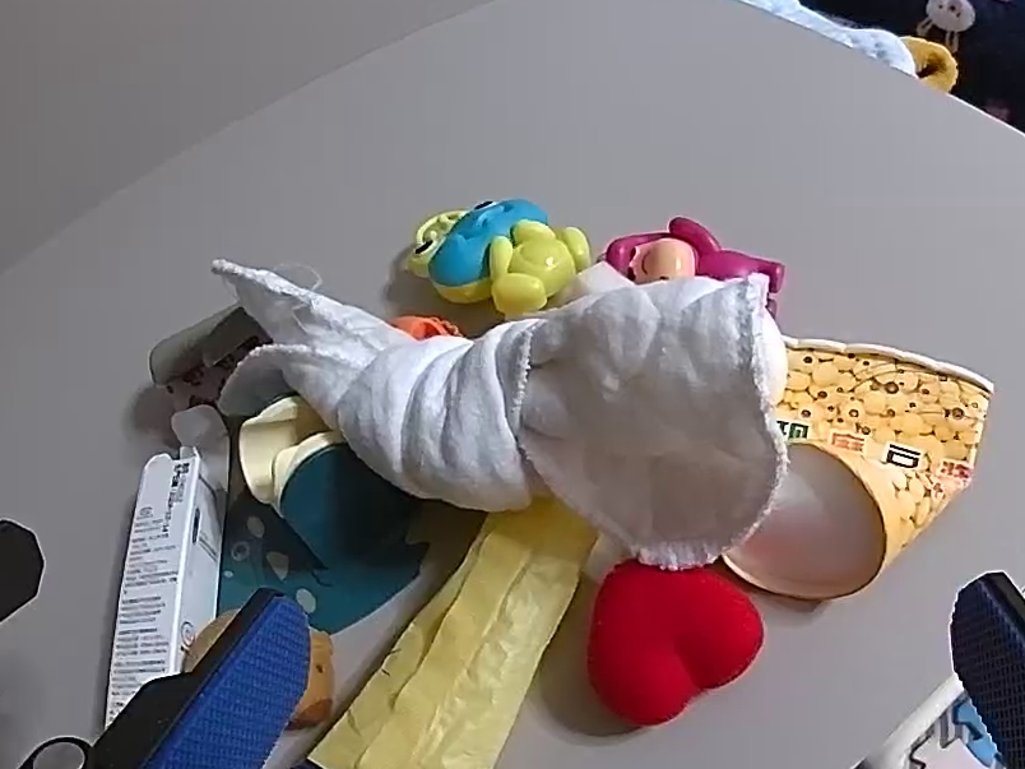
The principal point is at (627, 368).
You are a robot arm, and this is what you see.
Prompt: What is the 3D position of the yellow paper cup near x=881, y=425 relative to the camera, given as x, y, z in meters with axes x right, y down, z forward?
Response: (0.082, 0.018, 0.244)

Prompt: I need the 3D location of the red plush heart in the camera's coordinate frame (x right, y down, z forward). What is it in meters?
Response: (0.010, 0.070, 0.197)

